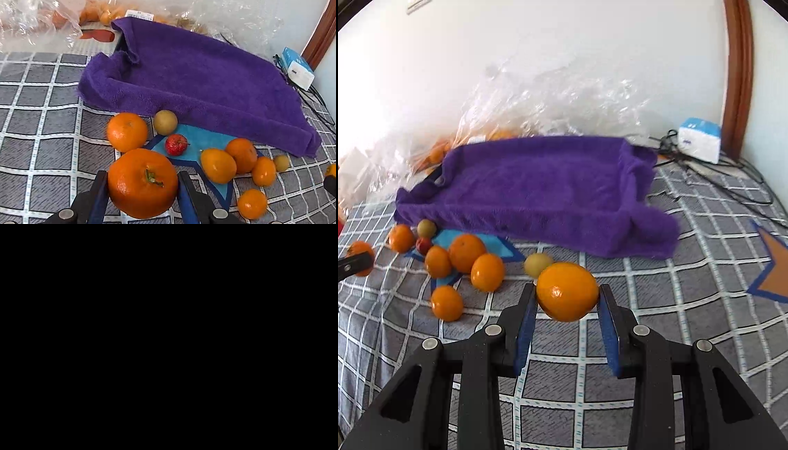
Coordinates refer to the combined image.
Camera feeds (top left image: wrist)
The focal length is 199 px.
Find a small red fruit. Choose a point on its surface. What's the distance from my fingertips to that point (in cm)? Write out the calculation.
Where the fingertips would meet: pixel (142, 177), depth ≈ 13.1 cm
Small red fruit: pixel (176, 145), depth ≈ 19.5 cm
Forward = object depth - fingertip depth = 19.5 - 13.1 = 6.4 cm
Right of the fingertips ≈ 3.4 cm
Down from the fingertips ≈ -1.6 cm
Straight-line distance = sqrt(forward^2 + right^2 + down^2) = sqrt(6.4^2 + 3.4^2 + (-1.6)^2) = 7.4 cm
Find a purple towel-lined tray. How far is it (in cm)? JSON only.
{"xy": [190, 76], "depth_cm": 29.7}
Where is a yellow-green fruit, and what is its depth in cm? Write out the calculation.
Location: (164, 121)
Edges: (152, 123), (177, 123)
Size in the image = 177 - 152 = 25 px
True size ≈ 2.7 cm
Depth = focal length * true size / size in the image = 199 * 2.7 / 25 = 21.5 cm
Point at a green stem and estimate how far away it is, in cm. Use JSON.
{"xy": [151, 179], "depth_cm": 10.1}
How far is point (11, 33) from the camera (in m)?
0.239
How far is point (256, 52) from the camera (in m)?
0.433
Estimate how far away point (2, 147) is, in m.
0.162
